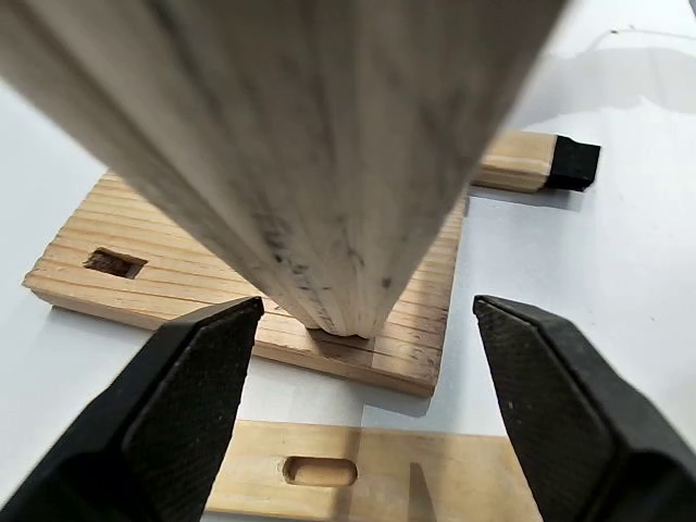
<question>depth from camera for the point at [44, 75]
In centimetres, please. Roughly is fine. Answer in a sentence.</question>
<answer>It's roughly 4 centimetres from the lens.</answer>
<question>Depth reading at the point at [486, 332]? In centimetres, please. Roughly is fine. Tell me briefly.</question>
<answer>Roughly 9 centimetres.</answer>
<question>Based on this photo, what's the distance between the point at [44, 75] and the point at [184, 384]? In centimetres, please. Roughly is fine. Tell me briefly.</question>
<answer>Somewhere around 5 centimetres.</answer>
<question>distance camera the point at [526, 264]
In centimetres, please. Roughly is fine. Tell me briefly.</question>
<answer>Depth: 20 centimetres.</answer>
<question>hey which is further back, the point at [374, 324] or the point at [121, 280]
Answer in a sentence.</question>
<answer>My answer is the point at [121, 280].</answer>
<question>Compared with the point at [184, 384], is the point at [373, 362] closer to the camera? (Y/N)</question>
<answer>N</answer>
